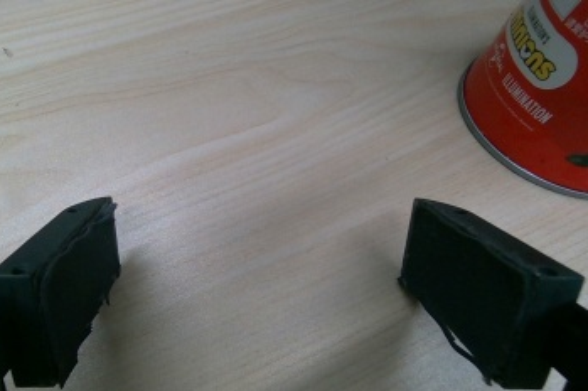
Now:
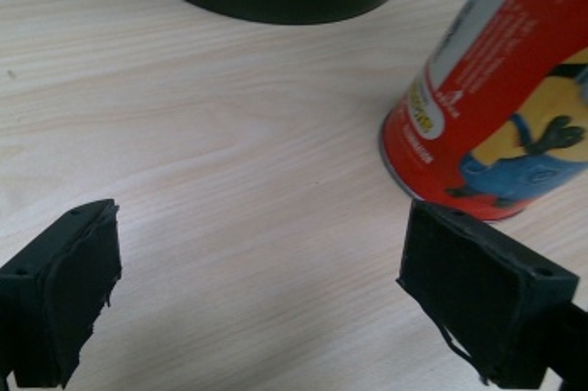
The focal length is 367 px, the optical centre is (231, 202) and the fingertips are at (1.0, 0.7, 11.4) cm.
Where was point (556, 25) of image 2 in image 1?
out of view
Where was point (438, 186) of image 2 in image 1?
[558, 152]
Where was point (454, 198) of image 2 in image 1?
[580, 167]
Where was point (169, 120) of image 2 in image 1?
[196, 93]
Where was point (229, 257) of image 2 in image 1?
[285, 258]
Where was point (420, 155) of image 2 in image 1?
[531, 113]
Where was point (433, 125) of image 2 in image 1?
[558, 68]
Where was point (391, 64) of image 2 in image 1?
[461, 10]
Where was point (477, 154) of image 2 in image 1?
out of view
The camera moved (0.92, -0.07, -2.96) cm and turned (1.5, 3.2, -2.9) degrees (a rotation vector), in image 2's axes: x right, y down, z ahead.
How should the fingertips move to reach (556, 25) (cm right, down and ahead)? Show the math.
Same point in image 1: out of view, so can't triangulate
Depth ≈ 9.1 cm
Right of the camera = (x - centre x) · depth / focal length = (556 - 231) · 9.1 / 367 = 8.1 cm
Down from the camera = (y - centre y) · depth / focal length = (25 - 202) · 9.1 / 367 = -4.4 cm
From the fingertips = (right, down, depth) - fingertips = (8.1, -4.4, 9.1) - (1.0, 0.7, 11.4) = (7.1, -5.1, -2.3) cm
Between the fingers? no
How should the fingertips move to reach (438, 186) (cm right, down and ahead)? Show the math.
Same point in image 1: (558, 152)
Lens distortion: small
Corrected for the turn = (558, 152) rotated by (-1.5, -3.2, 2.9) degrees = (524, 179)
Shift in x = 524 - 438 = 86 px
Pixels from centre = 524 - 231 = 293 px
Depth = (focal length · move right - pixels from centre · move ahead) / shift = (367 · 0.92 - 293 · (-2.96)) / 86 = (337.64 - (-867.28)) / 86 = 1204.92 / 86 = 14.0 cm
Right of the camera = (x - centre x) · depth / focal length = (438 - 231) · 14.0 / 367 = 7.9 cm
Down from the camera = (y - centre y) · depth / focal length = (186 - 202) · 14.0 / 367 = -0.6 cm
From the fingertips = (right, down, depth) - fingertips = (7.9, -0.6, 14.0) - (1.0, 0.7, 11.4) = (6.9, -1.3, 2.6) cm
Between the fingers? no
